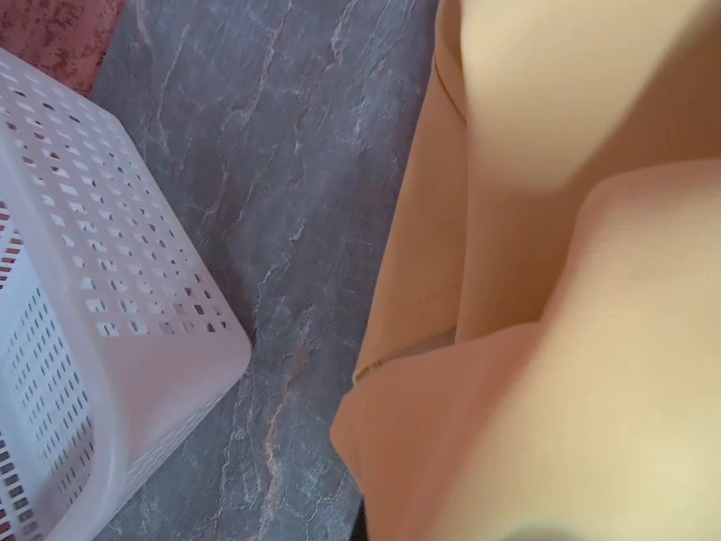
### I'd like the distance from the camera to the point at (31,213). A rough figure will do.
From where the picture was taken, the point at (31,213) is about 15 cm away.

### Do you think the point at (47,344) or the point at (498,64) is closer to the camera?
Between the point at (47,344) and the point at (498,64), the one closer to the camera is the point at (498,64).

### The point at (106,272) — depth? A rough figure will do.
Measured from the camera, the point at (106,272) is 17 cm away.

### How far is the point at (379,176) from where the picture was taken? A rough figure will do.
The estimated depth of the point at (379,176) from the camera is 20 cm.

